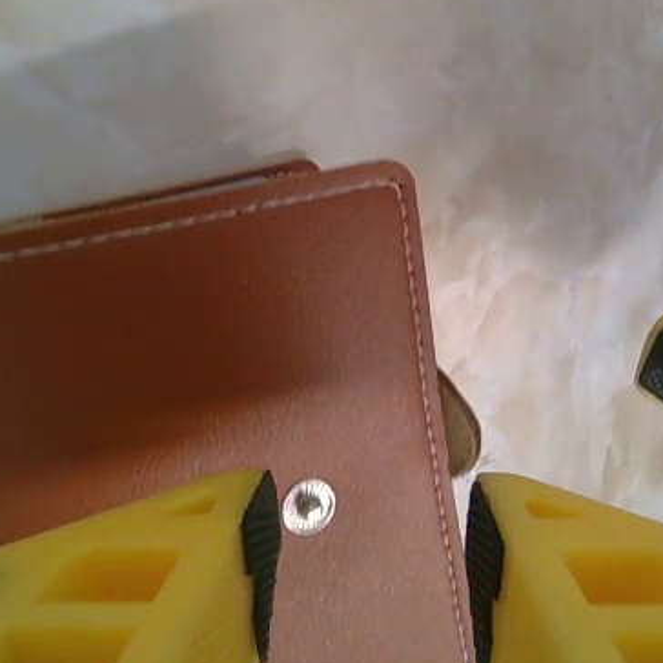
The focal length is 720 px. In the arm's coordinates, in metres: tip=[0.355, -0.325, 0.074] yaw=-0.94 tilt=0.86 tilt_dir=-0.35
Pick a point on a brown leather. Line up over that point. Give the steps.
Brown leather: at (130, 346)
Spot straight below the gripper: (267, 461)
Offset right in the image ≈ -0.019 m
Offset up in the image ≈ 0.019 m
Image right, in the arm's axes = (cos(yaw), sin(yaw)) = (cos(-0.94), sin(-0.94)) = (0.590, -0.808)
Image up, in the arm's axes = (-sin(yaw), cos(yaw)) = (0.808, 0.590)
Move = offset right · image right + offset up · image up = -0.019 · (0.590, -0.808) + 0.019 · (0.808, 0.590) = (0.004, 0.027) m
Target = tip + move = (0.355, -0.325) + (0.004, 0.027) = (0.359, -0.298) m
Distance to move = √(0.004² + 0.027²) = 0.027 m
Lined up before the move (within 0.02 m)? 0.027 ≥ 0.02, so no
